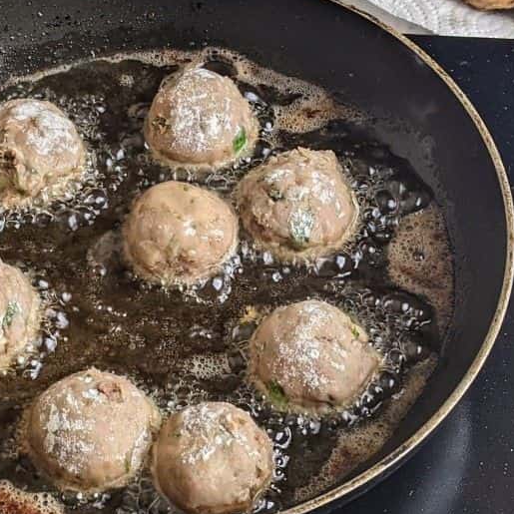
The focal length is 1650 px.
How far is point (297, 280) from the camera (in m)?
0.632
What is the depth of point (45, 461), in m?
0.577
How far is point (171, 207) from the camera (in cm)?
62.4
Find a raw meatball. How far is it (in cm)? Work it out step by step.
Pixel: (91, 431)
Opposite edges: (29, 453), (156, 408)
Apparent span = √((156 - 29)² + (453 - 408)²) = 135 px
Physical span ≈ 4.7 cm
Depth = focal length · physical span / apparent span = 1650 · 4.7 / 135 = 57.4 cm
